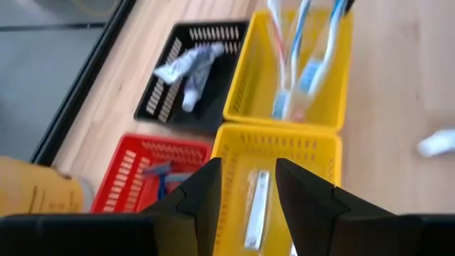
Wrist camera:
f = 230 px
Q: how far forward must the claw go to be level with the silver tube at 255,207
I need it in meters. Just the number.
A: 0.098
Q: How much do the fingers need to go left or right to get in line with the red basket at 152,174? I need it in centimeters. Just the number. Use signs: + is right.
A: -10.3
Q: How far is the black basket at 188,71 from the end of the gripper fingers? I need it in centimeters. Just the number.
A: 21.4
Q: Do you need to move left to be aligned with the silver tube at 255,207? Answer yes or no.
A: No
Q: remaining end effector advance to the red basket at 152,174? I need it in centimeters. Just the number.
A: 14.8
